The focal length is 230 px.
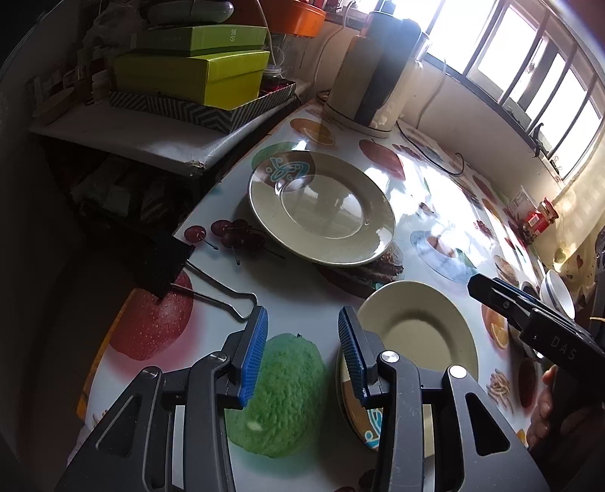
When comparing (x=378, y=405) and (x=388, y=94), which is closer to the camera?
(x=378, y=405)

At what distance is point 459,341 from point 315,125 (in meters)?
0.355

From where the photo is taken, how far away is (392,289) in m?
0.171

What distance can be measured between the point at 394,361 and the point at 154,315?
5.99 inches

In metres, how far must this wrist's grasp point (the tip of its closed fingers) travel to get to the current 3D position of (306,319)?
0.039

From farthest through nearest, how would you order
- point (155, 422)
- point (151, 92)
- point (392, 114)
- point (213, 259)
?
point (392, 114)
point (151, 92)
point (213, 259)
point (155, 422)

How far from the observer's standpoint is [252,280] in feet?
0.566

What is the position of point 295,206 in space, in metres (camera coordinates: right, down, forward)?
(-0.004, -0.043, 0.211)

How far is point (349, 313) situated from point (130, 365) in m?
0.146

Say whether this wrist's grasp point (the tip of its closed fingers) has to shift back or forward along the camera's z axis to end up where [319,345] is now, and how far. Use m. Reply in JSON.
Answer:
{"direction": "forward", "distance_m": 0.028}

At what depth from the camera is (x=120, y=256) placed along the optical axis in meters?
0.770

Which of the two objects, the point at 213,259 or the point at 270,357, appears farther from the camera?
the point at 213,259

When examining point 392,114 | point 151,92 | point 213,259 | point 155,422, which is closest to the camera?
point 155,422

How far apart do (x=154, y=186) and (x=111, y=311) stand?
569 mm

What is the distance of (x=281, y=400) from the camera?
13.1cm

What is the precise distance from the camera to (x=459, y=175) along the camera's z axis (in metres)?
0.428

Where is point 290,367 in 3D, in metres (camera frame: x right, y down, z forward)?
(-0.007, 0.077, 0.145)

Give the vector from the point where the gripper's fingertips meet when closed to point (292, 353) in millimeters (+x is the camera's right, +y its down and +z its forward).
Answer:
(-6, 34, 20)

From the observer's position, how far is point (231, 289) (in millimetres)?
163

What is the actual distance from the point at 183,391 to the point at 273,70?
463 mm

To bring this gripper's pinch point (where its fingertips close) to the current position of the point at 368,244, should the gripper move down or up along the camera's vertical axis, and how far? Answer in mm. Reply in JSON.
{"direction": "up", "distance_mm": 43}

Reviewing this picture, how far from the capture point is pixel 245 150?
0.318 meters

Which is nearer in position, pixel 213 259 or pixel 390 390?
pixel 390 390

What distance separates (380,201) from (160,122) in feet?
1.079

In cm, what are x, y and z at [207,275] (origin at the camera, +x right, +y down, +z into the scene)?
(-7.0, 1.6, 16.3)

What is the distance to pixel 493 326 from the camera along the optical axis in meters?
0.210

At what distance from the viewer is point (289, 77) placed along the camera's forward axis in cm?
46.9
